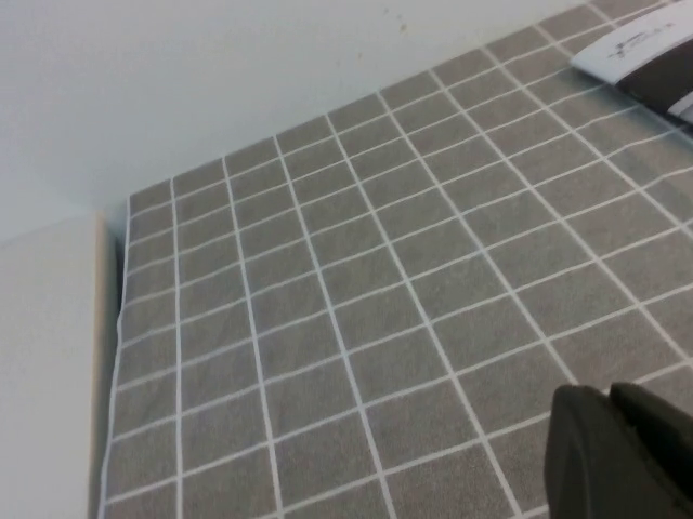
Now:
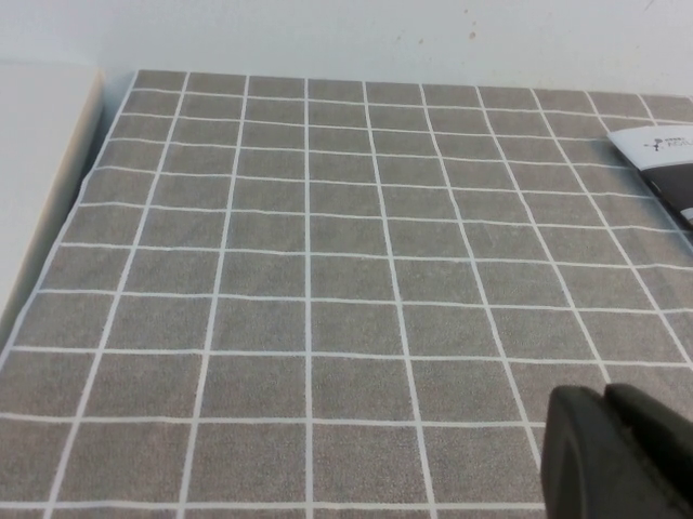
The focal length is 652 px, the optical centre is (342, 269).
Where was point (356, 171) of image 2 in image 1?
[348, 207]
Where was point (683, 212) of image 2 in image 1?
[671, 109]
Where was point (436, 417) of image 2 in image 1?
[498, 426]
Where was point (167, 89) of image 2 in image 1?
[159, 203]
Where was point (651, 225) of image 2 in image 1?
[645, 136]
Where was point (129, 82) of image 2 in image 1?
[126, 211]
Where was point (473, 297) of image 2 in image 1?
[496, 288]
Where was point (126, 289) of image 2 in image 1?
[183, 409]
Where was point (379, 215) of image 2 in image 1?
[383, 242]
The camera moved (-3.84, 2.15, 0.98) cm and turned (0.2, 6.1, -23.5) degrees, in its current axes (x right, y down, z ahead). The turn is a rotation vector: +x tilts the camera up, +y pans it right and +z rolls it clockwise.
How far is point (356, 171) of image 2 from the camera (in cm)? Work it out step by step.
In image 1: (348, 207)
Lens distortion: small
Without the rotation = (348, 207) rotated by (-0.2, -6.1, 23.5) degrees = (304, 203)
Shift in x = 304 − 356 = -52 px
Pixels from centre = 304 − 342 = -38 px
Depth = (focal length × move right − pixels from centre × move ahead) / shift = (652 × (-3.84) − (-38) × 0.98) / (-52) = (-2503.68 − (-37.24)) / (-52) = -2466.44 / (-52) = 47.4 cm
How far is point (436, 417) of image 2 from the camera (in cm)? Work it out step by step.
In image 1: (498, 426)
Lens distortion: small
Without the rotation = (498, 426) rotated by (-0.2, -6.1, 23.5) degrees = (354, 461)
Shift in x = 354 − 436 = -82 px
Pixels from centre = 354 − 342 = 12 px
Depth = (focal length × move right − pixels from centre × move ahead) / shift = (652 × (-3.84) − 12 × 0.98) / (-82) = (-2503.68 − 11.76) / (-82) = -2515.44 / (-82) = 30.7 cm
